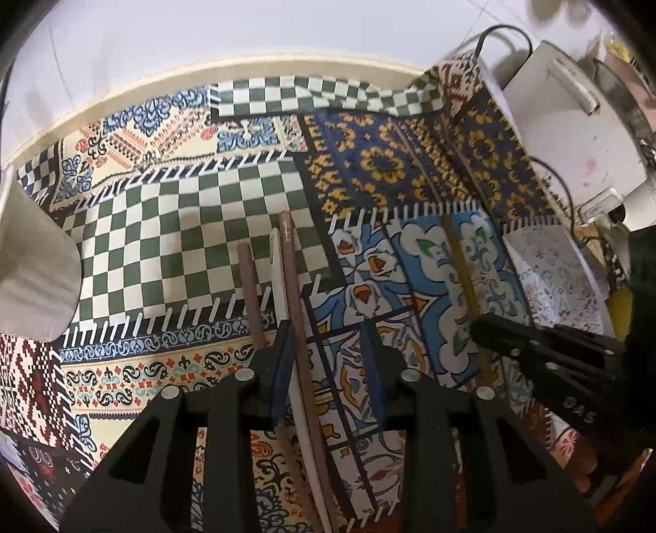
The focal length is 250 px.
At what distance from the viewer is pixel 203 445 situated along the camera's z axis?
99 mm

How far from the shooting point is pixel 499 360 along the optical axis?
0.160m

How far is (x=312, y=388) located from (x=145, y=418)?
0.091 metres

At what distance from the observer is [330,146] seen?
0.194 meters

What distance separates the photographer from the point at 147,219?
0.444 feet

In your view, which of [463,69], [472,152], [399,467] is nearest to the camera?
[399,467]

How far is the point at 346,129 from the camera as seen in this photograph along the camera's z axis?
0.207 m

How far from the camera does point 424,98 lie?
22.9cm

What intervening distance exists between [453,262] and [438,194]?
67 mm

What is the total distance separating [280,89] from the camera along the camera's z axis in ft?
0.633

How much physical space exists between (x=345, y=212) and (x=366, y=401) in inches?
4.87

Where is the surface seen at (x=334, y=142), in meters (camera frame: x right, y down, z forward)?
(0.005, -0.104, 0.197)

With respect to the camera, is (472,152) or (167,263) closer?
(167,263)

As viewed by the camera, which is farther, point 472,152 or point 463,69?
point 472,152

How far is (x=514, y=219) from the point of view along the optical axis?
207mm

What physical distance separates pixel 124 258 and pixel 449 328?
0.739 feet

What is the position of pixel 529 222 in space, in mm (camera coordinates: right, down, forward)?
(199, -41, 188)

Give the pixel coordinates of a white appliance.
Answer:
(574, 123)
